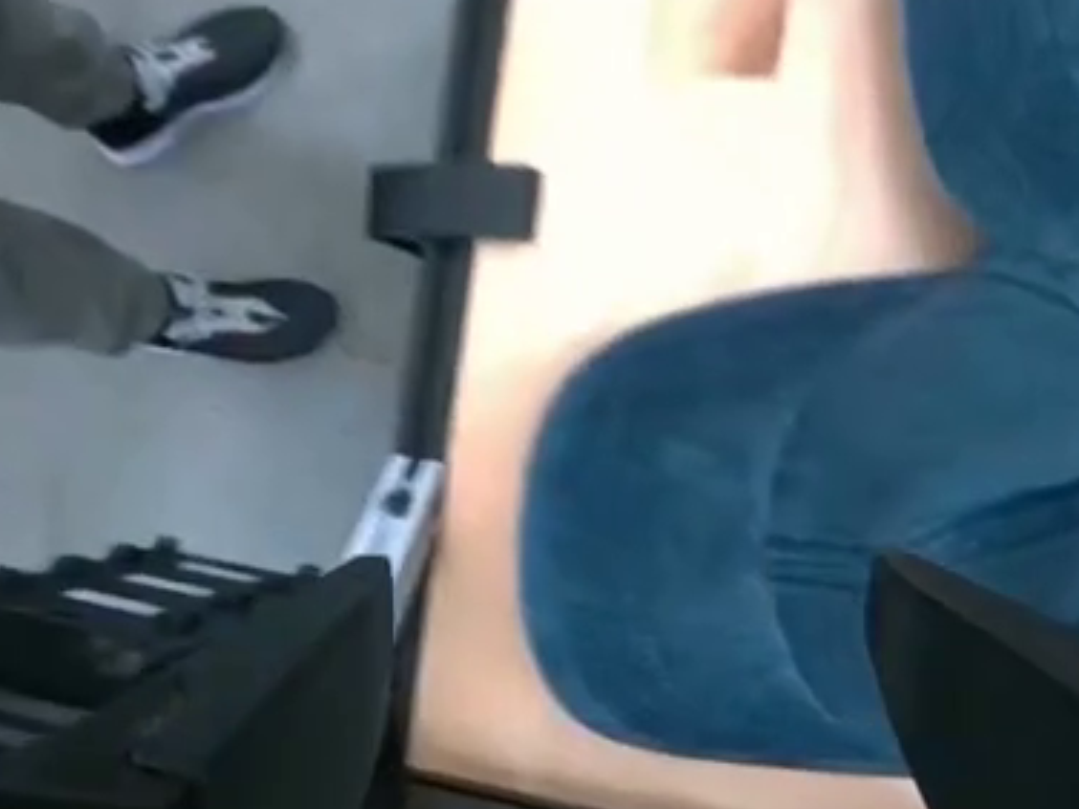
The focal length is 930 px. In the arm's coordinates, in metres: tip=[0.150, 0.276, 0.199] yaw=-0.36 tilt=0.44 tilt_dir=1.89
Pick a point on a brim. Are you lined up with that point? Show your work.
Brim: at (796, 437)
Going straight down, the gripper lands at: (733, 486)
Error right in the picture ≈ 0.017 m
Error up in the picture ≈ 0.014 m
Picture right, in the arm's axes = (cos(yaw), sin(yaw)) = (cos(-0.36), sin(-0.36)) = (0.936, -0.352)
Picture up, in the arm's axes = (-sin(yaw), cos(yaw)) = (0.352, 0.936)
Move = error right × picture right + error up × picture up = 0.017 × (0.936, -0.352) + 0.014 × (0.352, 0.936) = (0.021, 0.007) m
Goal = tip + move = (0.150, 0.276) + (0.021, 0.007) = (0.171, 0.283) m
Distance to move = √(0.021² + 0.007²) = 0.022 m
Lined up (within 0.02 m)? 0.022 ≥ 0.02, so no
